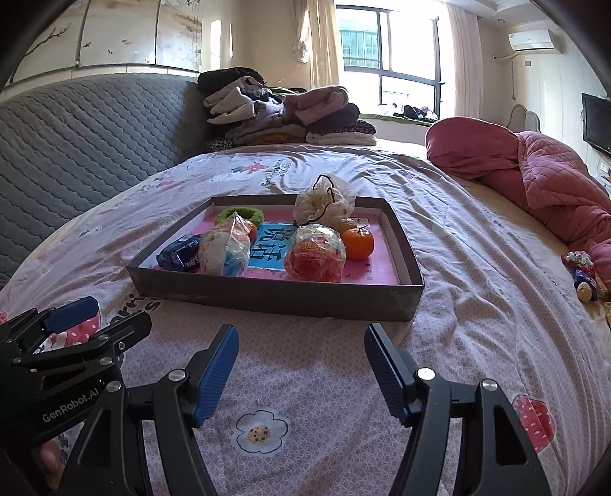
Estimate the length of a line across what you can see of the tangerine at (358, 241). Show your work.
Real size ≈ 3.7 cm
Edge pixels: (356, 227), (362, 260)
Size in pixels = √((362 - 356)² + (260 - 227)²) = 34 px
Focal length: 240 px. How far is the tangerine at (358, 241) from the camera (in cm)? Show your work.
Distance = focal length · real size / size in pixels = 240 · 3.7 / 34 = 26.1 cm
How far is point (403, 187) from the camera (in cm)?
48.3
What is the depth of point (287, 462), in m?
0.098
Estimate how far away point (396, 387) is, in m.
0.072
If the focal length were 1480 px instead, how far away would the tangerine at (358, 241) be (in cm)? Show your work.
Distance = focal length · real size / size in pixels = 1480 · 3.7 / 34 = 161.1 cm
